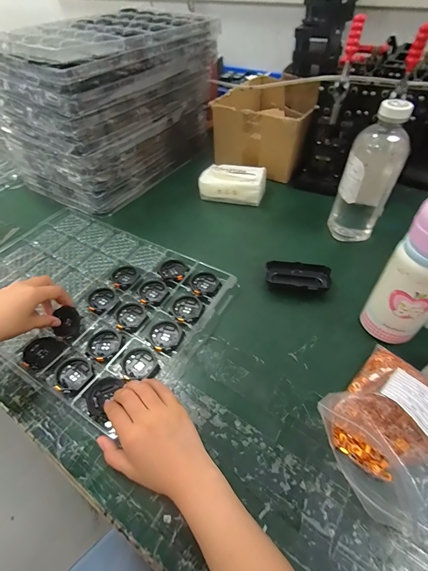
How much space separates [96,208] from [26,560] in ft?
3.399

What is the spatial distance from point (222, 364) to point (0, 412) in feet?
3.872

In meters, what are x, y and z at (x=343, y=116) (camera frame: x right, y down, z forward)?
(0.276, -0.359, 0.619)

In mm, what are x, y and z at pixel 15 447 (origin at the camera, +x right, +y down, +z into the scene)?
(-724, 588, 1060)

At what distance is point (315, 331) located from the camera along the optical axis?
17.82 inches

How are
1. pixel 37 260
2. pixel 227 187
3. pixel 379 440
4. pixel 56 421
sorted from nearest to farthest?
pixel 379 440, pixel 56 421, pixel 37 260, pixel 227 187

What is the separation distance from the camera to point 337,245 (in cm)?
58.4

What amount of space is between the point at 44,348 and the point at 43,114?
0.434 meters

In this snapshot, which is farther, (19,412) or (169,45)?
(169,45)

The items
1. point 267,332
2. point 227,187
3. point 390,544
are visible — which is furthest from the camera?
point 227,187

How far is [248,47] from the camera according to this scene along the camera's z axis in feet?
3.378

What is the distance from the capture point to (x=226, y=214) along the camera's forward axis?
2.170ft

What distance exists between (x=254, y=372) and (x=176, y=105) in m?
0.647

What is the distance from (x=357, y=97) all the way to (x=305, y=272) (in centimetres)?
39.1

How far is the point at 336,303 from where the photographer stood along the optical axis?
49.7 centimetres

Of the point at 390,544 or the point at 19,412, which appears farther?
the point at 19,412

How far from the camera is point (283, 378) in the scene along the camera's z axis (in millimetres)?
404

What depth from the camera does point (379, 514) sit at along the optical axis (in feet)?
0.941

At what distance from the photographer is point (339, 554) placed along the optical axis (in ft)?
0.932

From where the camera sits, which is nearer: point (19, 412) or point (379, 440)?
point (379, 440)

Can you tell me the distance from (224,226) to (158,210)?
16.6 cm

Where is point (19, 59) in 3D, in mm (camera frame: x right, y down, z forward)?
(-345, -400, 517)

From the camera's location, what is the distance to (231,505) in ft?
0.908
